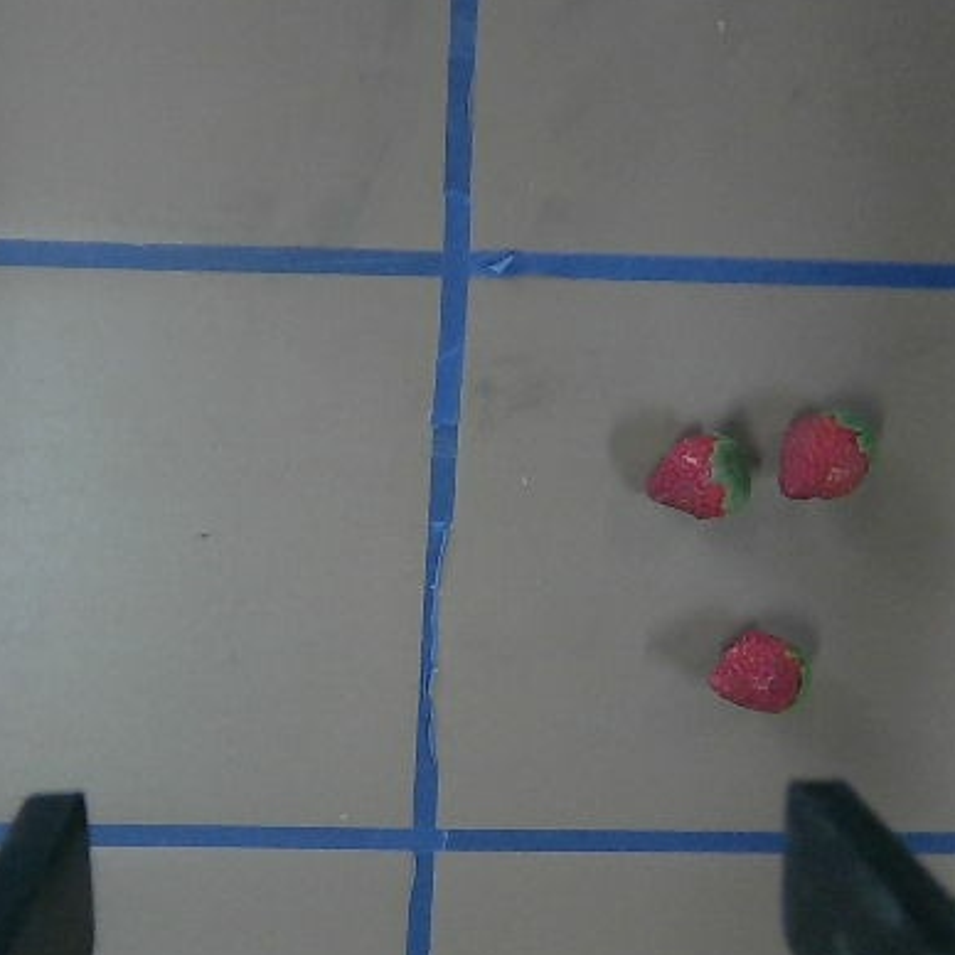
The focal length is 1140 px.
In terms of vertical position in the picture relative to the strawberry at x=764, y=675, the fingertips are further down.
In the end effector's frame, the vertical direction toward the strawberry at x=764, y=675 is down.
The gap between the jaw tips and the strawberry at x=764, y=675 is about 0.311 metres.
